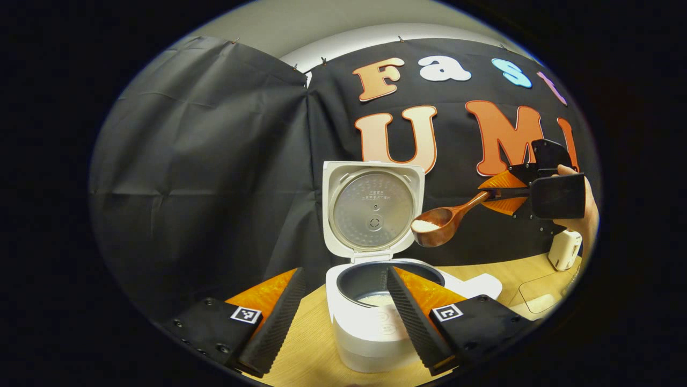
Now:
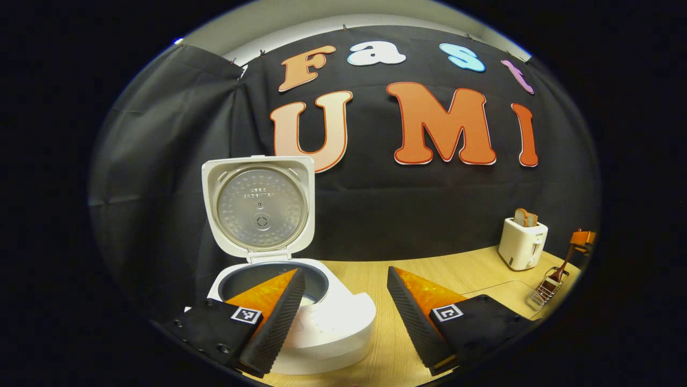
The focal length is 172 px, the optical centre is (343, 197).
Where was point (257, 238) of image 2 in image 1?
[366, 239]
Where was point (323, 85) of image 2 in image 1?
[404, 98]
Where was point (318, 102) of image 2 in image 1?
[405, 115]
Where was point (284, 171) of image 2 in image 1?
[400, 177]
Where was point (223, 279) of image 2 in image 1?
[337, 277]
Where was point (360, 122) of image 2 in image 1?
[446, 136]
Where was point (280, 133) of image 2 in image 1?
[368, 142]
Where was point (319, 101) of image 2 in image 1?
[405, 113]
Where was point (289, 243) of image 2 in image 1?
[393, 244]
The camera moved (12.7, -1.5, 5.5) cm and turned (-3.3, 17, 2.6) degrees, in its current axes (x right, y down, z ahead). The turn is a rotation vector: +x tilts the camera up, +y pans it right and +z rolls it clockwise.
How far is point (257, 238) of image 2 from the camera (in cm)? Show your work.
Match in image 1: (366, 239)
Lens distortion: too large to triangulate
Estimated depth ≈ 32.8 cm
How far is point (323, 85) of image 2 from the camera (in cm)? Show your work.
Match in image 1: (404, 98)
Lens distortion: too large to triangulate
Estimated depth ≈ 48.0 cm
